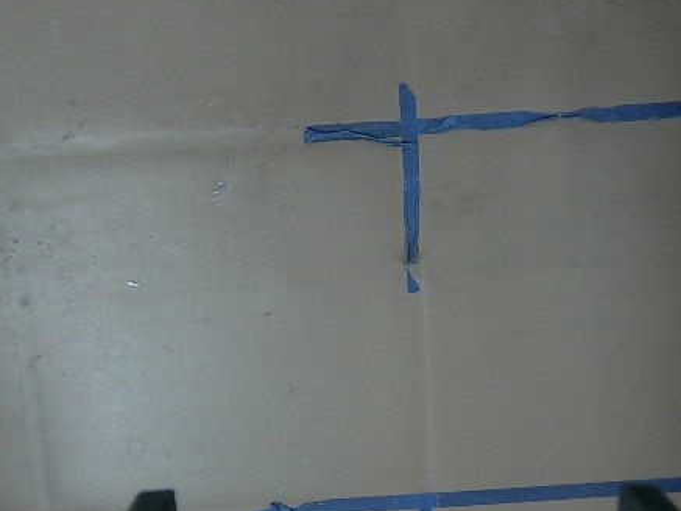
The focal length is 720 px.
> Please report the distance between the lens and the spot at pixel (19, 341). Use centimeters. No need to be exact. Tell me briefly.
The distance between the lens and the spot at pixel (19, 341) is 46 centimeters.
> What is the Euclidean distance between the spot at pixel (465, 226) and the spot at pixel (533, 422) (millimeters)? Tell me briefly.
The spot at pixel (465, 226) and the spot at pixel (533, 422) are 135 millimeters apart.
